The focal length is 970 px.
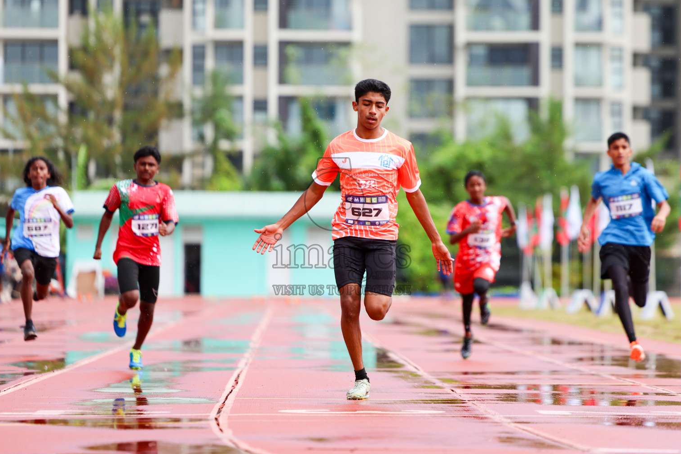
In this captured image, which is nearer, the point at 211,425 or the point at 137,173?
the point at 211,425

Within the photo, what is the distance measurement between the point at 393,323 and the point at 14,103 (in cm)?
4177

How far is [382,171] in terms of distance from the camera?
6784 millimetres

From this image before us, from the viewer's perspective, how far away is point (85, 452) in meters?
4.54

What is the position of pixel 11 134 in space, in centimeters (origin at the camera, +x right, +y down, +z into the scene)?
(-1870, -525, 5515)

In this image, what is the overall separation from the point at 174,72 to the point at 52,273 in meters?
45.6

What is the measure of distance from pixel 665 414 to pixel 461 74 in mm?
50288

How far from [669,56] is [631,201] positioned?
52.0 meters

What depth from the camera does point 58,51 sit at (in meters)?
56.4

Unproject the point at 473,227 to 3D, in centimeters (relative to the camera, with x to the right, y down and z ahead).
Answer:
(136, 0, 995)

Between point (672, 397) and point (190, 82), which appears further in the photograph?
point (190, 82)

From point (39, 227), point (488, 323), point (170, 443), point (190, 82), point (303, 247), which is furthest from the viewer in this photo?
point (190, 82)

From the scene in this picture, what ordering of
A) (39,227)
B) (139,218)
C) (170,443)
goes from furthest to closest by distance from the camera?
1. (39,227)
2. (139,218)
3. (170,443)

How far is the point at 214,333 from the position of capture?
14.4 metres

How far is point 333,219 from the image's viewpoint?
685 cm

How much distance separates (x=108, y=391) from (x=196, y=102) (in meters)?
49.3

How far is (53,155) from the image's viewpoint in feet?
177

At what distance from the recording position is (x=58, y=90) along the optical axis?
56.1 m

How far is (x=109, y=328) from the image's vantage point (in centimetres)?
1573

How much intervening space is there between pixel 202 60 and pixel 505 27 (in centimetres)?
1746

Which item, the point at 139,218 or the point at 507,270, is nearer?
the point at 139,218

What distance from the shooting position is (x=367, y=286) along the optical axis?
6.80 metres

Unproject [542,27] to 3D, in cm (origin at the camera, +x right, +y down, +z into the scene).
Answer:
(1132, -1118, 5441)
